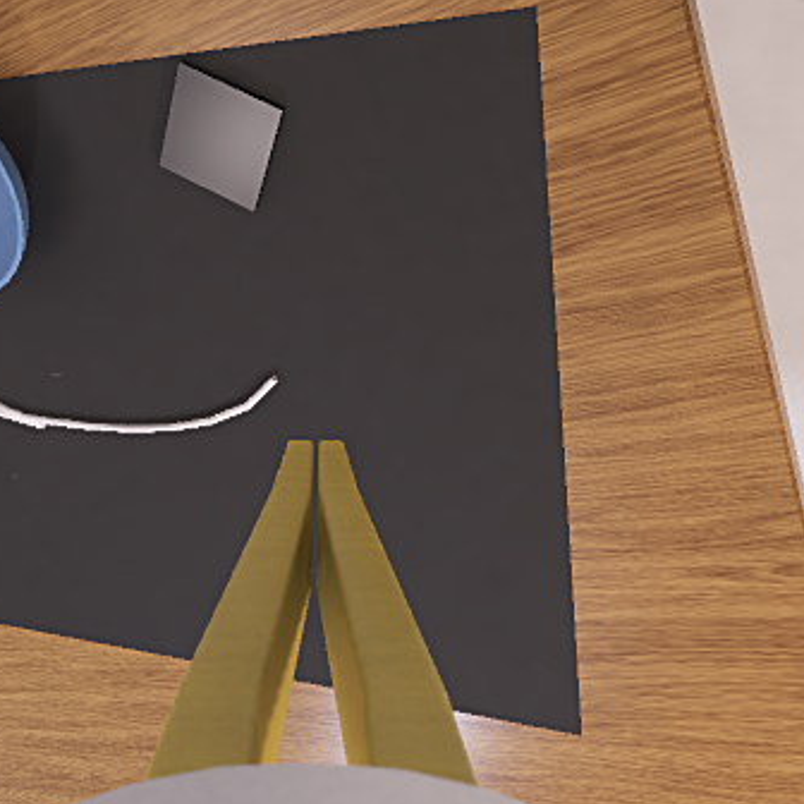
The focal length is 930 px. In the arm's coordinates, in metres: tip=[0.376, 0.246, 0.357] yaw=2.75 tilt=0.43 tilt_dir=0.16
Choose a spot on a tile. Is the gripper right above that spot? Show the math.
Tile: pixel (221, 135)
Where the gripper would land: (561, 96)
Gap right in the image ~ -0.153 m
Gap up in the image ~ -0.035 m
Image right, in the arm's axes = (cos(yaw), sin(yaw)) = (cos(2.75), sin(2.75)) = (-0.924, 0.382)
Image up, in the arm's axes = (-sin(yaw), cos(yaw)) = (-0.382, -0.924)
Move = gap right * image right + gap up * image up = -0.153 * (-0.924, 0.382) + (-0.035) * (-0.382, -0.924) = (0.155, -0.026) m
New position = tip + move = (0.376, 0.246) + (0.155, -0.026) = (0.531, 0.220) m
Distance to move = sqrt(0.155**2 + (-0.026)**2) = 0.157 m
Lined up (within 0.02 m)? 0.157 >= 0.02, so no
